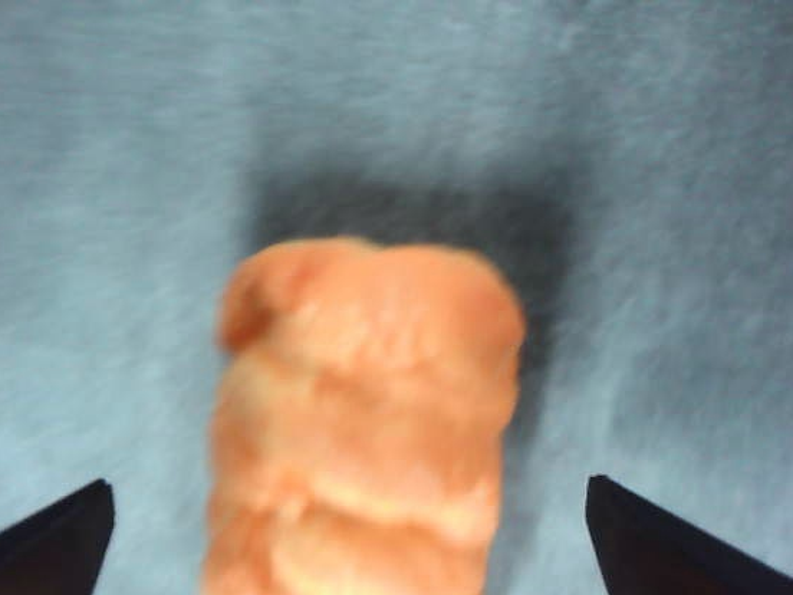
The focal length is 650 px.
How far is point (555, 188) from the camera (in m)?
0.135
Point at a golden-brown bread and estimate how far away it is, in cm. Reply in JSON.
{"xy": [358, 474], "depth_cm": 10.4}
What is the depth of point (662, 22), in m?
0.126
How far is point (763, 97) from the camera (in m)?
0.125
